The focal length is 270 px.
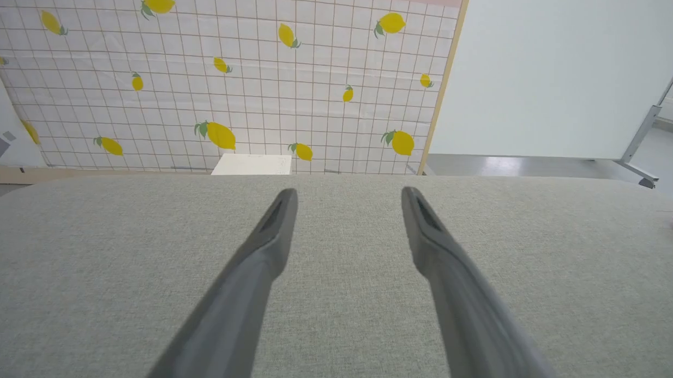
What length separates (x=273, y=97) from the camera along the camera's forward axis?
78.8cm

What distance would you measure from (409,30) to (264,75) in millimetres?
430

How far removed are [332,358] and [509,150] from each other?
4.308ft

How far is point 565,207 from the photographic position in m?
0.363

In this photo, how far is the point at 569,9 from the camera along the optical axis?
88.0cm

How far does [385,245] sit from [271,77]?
25.90 inches

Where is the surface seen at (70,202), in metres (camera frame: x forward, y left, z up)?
(0.304, 0.314, -0.017)

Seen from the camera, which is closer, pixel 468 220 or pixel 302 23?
pixel 468 220

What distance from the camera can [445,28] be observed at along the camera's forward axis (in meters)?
0.723

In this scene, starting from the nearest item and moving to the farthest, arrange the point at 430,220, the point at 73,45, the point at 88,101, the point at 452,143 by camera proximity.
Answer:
1. the point at 430,220
2. the point at 73,45
3. the point at 88,101
4. the point at 452,143

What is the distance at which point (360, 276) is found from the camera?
0.779ft

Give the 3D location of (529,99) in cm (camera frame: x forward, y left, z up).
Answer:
(105.8, -79.5, 37.1)

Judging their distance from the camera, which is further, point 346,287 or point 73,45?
point 73,45

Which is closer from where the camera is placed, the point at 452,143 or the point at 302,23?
the point at 302,23

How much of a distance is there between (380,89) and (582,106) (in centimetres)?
98.5

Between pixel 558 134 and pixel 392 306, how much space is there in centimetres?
140.1

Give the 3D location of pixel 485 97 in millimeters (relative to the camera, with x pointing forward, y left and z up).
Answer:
(1038, -594, 368)

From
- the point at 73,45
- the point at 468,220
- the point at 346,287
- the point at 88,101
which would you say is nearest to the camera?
the point at 346,287

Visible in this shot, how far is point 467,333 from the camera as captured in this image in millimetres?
63

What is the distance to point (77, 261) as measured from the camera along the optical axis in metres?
0.231

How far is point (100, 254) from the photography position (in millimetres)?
239

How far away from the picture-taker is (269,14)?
2.175ft

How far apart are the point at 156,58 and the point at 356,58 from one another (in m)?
0.550
